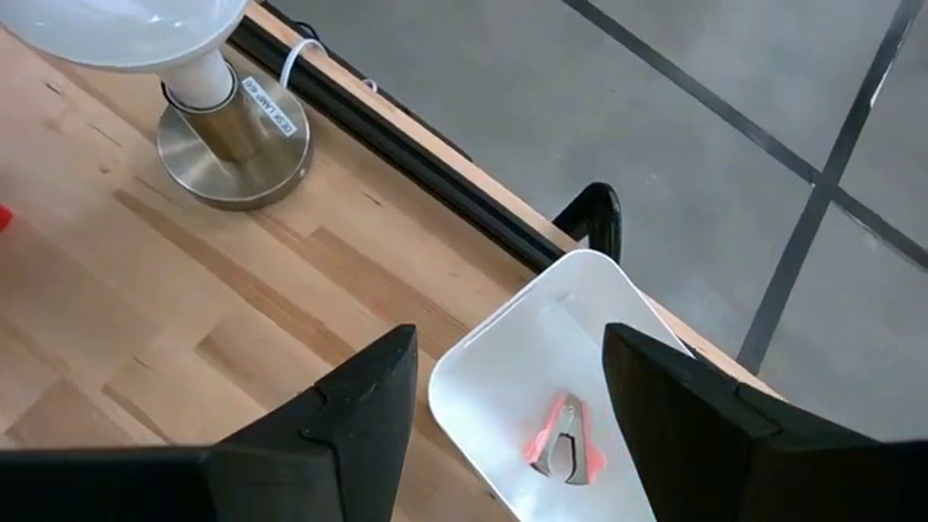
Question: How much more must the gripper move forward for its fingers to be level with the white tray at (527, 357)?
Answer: about 189mm

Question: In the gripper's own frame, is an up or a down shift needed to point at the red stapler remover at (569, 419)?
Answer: down

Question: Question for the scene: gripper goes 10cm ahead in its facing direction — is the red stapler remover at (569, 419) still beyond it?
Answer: yes

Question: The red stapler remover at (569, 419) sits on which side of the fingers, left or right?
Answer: right

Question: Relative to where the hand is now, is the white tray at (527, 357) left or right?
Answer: right

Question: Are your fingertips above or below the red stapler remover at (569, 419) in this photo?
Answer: above

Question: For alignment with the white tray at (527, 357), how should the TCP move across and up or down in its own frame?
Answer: right: 27mm, down: 125mm

